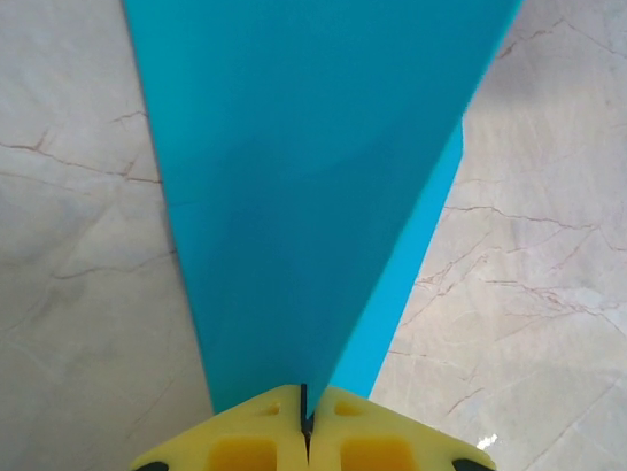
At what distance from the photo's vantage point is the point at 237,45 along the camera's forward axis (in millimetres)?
90

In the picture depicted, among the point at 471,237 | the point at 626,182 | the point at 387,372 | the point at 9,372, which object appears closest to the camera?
the point at 9,372

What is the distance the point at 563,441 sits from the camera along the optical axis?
0.172 meters

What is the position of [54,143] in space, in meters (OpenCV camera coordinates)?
(-0.045, -0.016, 0.077)

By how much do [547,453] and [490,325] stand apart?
0.061m

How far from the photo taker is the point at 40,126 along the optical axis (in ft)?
0.247

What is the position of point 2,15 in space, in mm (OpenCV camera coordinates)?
(-51, -36, 73)

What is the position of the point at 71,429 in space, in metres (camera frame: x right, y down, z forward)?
(-0.042, 0.034, 0.076)

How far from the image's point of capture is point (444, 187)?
136 mm

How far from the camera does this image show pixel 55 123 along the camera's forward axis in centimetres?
7.7

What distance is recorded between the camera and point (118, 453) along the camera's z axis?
0.265 ft

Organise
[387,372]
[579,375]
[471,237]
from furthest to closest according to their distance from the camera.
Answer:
[579,375] > [471,237] > [387,372]

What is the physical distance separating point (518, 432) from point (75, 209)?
15.4 cm

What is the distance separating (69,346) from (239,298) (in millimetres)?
31

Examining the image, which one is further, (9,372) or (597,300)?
(597,300)

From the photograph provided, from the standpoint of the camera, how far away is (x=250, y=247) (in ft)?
0.295

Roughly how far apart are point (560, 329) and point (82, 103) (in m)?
0.176

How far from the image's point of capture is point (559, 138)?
17.7 centimetres

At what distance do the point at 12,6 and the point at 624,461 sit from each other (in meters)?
0.269

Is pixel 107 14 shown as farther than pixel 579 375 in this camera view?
No

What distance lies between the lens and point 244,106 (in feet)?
0.296

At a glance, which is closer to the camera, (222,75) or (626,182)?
(222,75)
